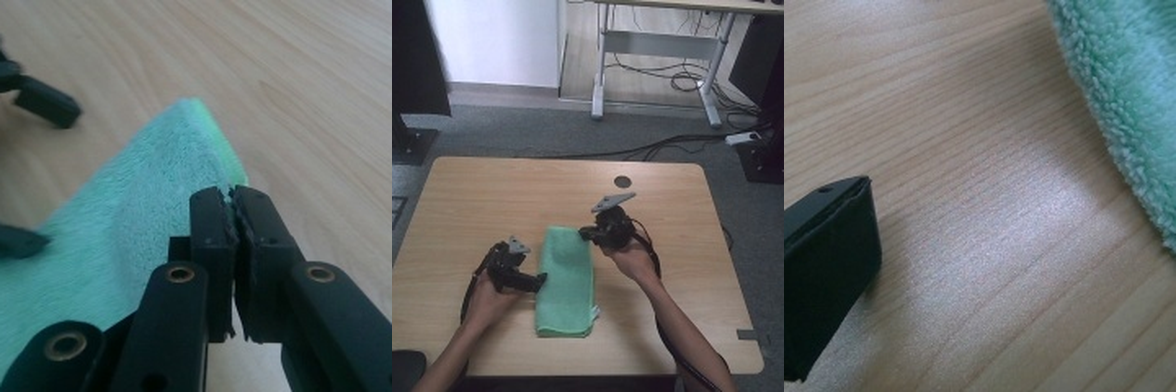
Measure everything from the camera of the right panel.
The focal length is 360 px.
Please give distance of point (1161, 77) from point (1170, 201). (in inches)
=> 1.5
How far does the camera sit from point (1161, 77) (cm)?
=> 9.6
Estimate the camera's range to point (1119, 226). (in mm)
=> 96
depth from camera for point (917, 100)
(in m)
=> 0.120
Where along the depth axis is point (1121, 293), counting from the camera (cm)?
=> 8.9
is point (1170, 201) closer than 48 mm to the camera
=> No.
